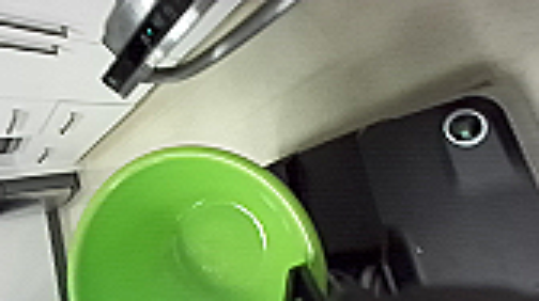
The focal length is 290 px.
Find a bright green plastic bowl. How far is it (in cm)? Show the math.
Position in the image: (194, 232)
Edges: (78, 224), (309, 224)
Size in the image = 309 − 78 = 231 px
Physical size ≈ 14.1 cm
Distance from the camera = focal length × physical size / size in the image = 290 × 14.1 / 231 = 17.7 cm
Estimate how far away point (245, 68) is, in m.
1.13
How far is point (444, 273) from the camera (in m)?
0.45
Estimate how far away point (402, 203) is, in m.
0.50
